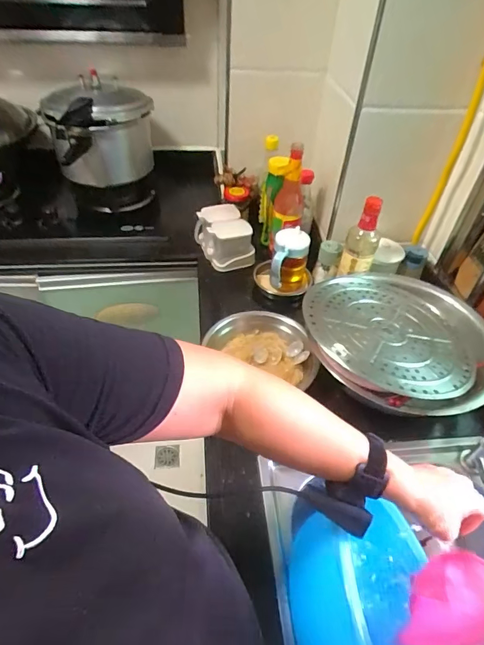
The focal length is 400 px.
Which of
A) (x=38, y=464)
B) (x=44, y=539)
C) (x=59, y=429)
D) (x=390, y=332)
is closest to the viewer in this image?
(x=44, y=539)

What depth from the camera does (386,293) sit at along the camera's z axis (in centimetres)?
82.5

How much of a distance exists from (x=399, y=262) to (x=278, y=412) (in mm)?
633

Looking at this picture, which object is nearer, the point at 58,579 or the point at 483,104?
the point at 58,579

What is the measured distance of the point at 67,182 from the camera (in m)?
1.292

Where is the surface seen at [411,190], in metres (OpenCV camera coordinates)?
(0.385, -0.300, 0.906)

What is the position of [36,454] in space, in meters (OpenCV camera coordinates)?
(-0.110, 0.070, 0.213)

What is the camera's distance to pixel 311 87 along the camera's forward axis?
947 mm

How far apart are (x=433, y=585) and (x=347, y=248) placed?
60.7 centimetres

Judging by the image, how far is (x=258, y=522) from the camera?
0.586 m

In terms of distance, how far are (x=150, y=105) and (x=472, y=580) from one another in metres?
1.203

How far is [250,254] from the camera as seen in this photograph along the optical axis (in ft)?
3.319

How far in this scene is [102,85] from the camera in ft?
3.522

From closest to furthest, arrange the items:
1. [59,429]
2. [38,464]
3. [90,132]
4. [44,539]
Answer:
[44,539] → [38,464] → [59,429] → [90,132]

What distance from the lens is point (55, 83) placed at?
117.8 centimetres

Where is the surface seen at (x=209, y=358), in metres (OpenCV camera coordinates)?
(-0.030, 0.033, 0.370)

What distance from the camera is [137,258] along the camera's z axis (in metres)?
1.053

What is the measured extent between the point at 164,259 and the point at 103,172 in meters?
0.280

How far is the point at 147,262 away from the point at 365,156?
0.580 m

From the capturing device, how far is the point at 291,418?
1.252 ft

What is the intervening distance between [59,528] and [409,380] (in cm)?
56.3

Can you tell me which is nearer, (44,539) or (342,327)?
(44,539)

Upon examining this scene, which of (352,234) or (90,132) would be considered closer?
(352,234)
